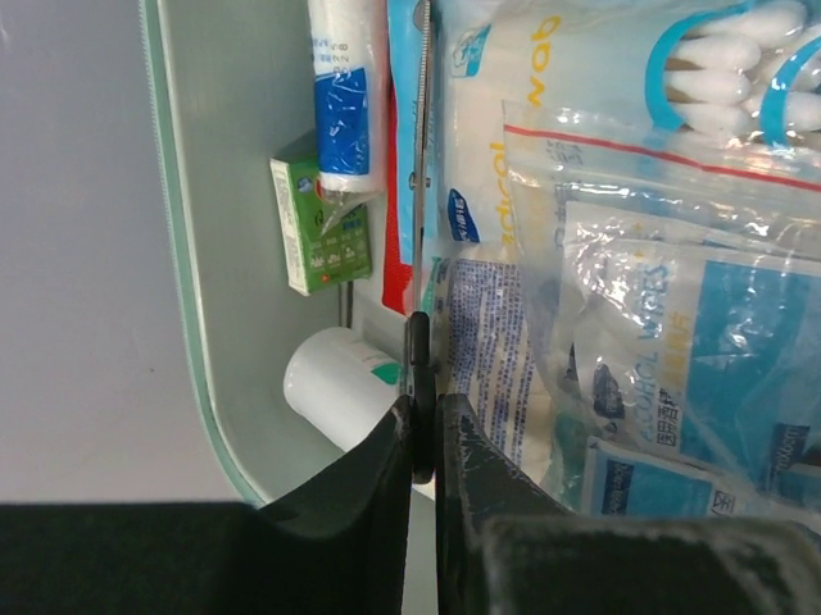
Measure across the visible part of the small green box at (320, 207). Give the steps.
Actual span ~ 6.4 cm
Endpoints: (309, 134), (333, 285)
Span in the image = sqrt((333 - 309)**2 + (285 - 134)**2) = 153 px
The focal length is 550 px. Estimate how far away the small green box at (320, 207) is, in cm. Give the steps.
Depth = focal length * actual span / span in the image = 550 * 6.4 / 153 = 23.0 cm
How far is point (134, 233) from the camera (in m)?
0.24
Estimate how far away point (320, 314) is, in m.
0.27
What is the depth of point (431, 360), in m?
0.16
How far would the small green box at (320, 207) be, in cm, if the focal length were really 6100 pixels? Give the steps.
Depth = focal length * actual span / span in the image = 6100 * 6.4 / 153 = 255.2 cm
